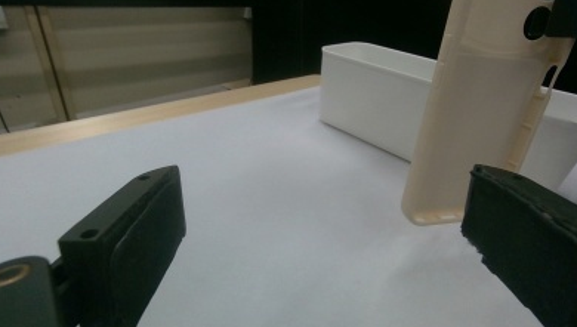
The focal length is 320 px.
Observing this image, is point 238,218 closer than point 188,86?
Yes

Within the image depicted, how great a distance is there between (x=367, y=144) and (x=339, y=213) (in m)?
0.14

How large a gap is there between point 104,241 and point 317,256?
0.628 feet

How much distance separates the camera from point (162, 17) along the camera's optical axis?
1377mm

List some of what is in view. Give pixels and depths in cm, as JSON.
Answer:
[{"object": "case", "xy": [487, 108], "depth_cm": 19.7}, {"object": "bin", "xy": [376, 93], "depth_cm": 34.8}]

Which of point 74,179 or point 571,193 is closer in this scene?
point 74,179

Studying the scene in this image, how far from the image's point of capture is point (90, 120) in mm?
421

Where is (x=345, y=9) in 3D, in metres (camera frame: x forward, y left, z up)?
(1.178, -0.211, 0.570)

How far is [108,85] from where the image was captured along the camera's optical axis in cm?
135.0

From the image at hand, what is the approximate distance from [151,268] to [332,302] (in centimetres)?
15.4

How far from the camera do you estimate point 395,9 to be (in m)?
1.03

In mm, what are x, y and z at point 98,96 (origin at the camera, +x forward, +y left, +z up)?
(1344, 800, 281)

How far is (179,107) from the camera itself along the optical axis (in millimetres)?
478

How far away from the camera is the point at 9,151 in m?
0.34

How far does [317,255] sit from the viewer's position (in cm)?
23.4

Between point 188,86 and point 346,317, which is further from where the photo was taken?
point 188,86

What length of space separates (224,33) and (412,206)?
5.316 feet

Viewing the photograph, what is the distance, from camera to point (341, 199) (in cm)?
29.3
